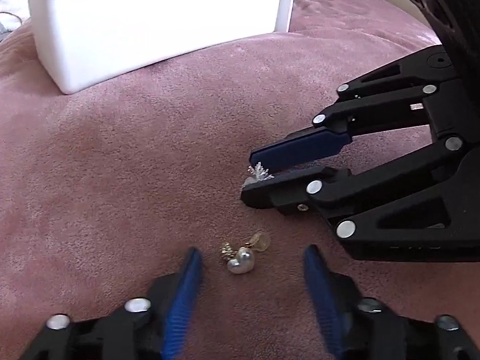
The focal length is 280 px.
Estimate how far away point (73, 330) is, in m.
0.062
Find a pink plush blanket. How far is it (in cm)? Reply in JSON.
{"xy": [34, 202], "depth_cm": 11.9}
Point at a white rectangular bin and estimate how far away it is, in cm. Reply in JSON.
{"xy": [101, 26], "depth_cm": 16.9}
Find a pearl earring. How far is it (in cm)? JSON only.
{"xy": [240, 261], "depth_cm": 11.8}
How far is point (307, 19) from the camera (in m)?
0.365
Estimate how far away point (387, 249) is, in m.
0.088
